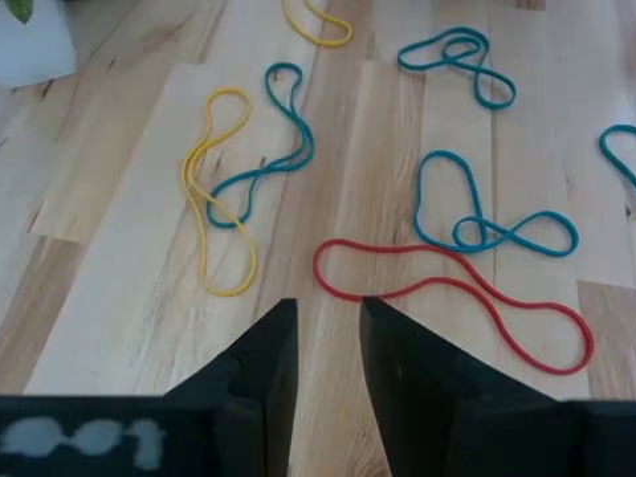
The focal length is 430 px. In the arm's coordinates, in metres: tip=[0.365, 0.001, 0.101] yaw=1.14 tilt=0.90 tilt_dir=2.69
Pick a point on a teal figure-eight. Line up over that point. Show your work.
Teal figure-eight: pixel (490, 229)
Where the gripper would land: (313, 403)
Offset right in the image ~ 0.102 m
Offset up in the image ~ 0.091 m
Image right, in the arm's axes = (cos(yaw), sin(yaw)) = (cos(1.14), sin(1.14)) = (0.418, 0.909)
Image up, in the arm's axes = (-sin(yaw), cos(yaw)) = (-0.909, 0.418)
Move = offset right * image right + offset up * image up = 0.102 * (0.418, 0.909) + 0.091 * (-0.909, 0.418) = (-0.040, 0.131) m
Goal = tip + move = (0.365, 0.001) + (-0.040, 0.131) = (0.325, 0.132) m
Length of the move = sqrt((-0.040)**2 + 0.131**2) = 0.137 m
Lined up to begin with (within 0.02 m)? 0.137 >= 0.02, so no
